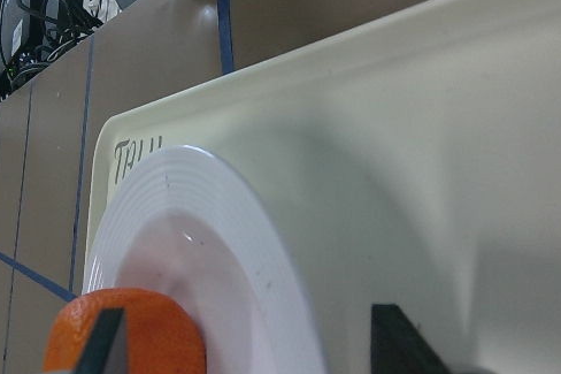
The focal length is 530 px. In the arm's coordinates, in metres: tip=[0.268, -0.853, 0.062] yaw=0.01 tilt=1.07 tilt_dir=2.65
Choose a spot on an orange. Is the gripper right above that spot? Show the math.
Orange: at (167, 366)
Spot straight below the gripper: (283, 331)
Error right in the image ~ -0.096 m
Error up in the image ~ -0.016 m
Image right, in the arm's axes = (cos(yaw), sin(yaw)) = (cos(0.01), sin(0.01)) = (1.000, 0.010)
Image up, in the arm's axes = (-sin(yaw), cos(yaw)) = (-0.010, 1.000)
Move = error right * image right + error up * image up = -0.096 * (1.000, 0.010) + (-0.016) * (-0.010, 1.000) = (-0.096, -0.017) m
New position = tip + move = (0.268, -0.853) + (-0.096, -0.017) = (0.172, -0.870) m
Length of the move = sqrt((-0.096)**2 + (-0.017)**2) = 0.097 m
Lined up (within 0.02 m)? 0.097 >= 0.02, so no
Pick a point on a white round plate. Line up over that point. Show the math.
White round plate: at (187, 234)
Spot straight below the gripper: (283, 331)
Error right in the image ~ -0.083 m
Error up in the image ~ 0.043 m
Image right, in the arm's axes = (cos(yaw), sin(yaw)) = (cos(0.01), sin(0.01)) = (1.000, 0.010)
Image up, in the arm's axes = (-sin(yaw), cos(yaw)) = (-0.010, 1.000)
Move = error right * image right + error up * image up = -0.083 * (1.000, 0.010) + 0.043 * (-0.010, 1.000) = (-0.083, 0.042) m
New position = tip + move = (0.268, -0.853) + (-0.083, 0.042) = (0.185, -0.811) m
Length of the move = sqrt((-0.083)**2 + 0.042**2) = 0.093 m
Lined up to begin with (within 0.02 m)? 0.093 >= 0.02, so no
